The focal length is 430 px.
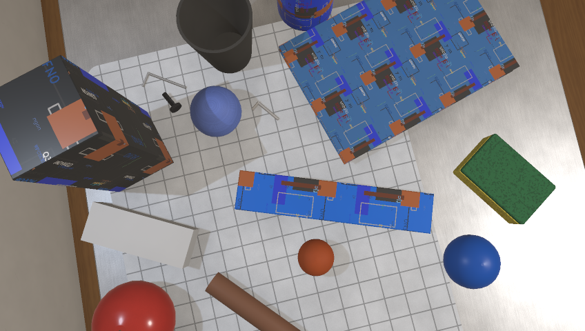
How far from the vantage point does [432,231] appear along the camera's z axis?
49.5 centimetres

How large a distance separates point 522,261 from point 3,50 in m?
1.09

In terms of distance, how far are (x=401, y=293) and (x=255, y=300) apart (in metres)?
0.16

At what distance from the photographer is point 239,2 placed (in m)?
0.45

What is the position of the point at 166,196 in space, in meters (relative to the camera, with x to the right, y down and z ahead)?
(-0.146, 0.036, 0.503)

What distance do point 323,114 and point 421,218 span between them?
6.44 inches

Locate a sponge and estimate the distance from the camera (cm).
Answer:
(504, 180), 47.1 cm

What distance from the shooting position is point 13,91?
32.3 cm

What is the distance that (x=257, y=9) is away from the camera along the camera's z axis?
1.730 ft

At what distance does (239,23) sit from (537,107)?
36.1 cm

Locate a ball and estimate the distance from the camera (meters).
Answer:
(215, 111), 0.456 meters

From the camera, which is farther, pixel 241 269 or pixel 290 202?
pixel 241 269

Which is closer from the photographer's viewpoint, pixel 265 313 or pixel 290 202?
pixel 290 202

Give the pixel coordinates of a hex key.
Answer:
[161,78]

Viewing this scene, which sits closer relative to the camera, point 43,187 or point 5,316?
point 5,316

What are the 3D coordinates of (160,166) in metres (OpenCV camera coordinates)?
(-0.150, 0.001, 0.492)

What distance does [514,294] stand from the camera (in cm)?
48.7

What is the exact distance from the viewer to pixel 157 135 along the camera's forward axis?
1.637 ft

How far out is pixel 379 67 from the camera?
1.634 ft

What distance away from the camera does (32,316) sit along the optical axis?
0.89m
